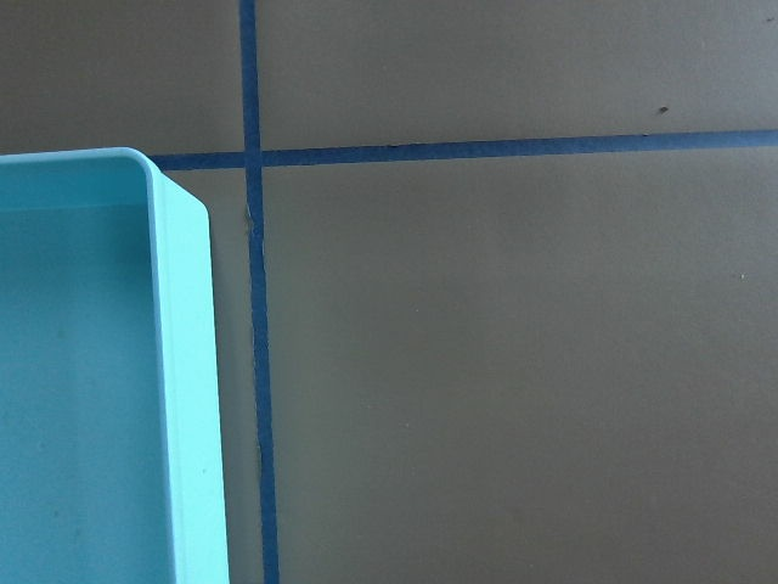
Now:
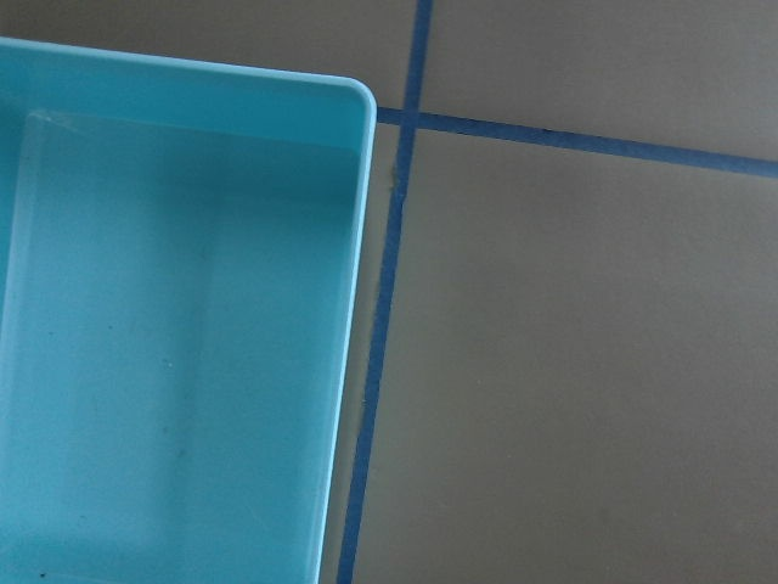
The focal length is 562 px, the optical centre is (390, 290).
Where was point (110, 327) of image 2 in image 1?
out of view
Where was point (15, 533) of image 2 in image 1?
out of view
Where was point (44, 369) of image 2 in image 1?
out of view
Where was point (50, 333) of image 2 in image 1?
out of view
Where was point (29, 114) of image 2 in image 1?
out of view
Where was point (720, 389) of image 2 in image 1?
[566, 346]
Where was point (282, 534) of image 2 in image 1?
out of view
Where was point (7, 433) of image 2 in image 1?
out of view
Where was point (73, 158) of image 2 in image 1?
out of view
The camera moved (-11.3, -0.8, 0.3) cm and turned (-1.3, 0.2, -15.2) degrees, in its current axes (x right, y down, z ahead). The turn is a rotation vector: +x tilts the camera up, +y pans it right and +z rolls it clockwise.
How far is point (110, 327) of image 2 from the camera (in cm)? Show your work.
Match in image 1: out of view, so can't triangulate
Estimated depth ~ 35.6 cm
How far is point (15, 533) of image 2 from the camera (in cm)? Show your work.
Match in image 1: out of view, so can't triangulate
Estimated depth ~ 36.6 cm
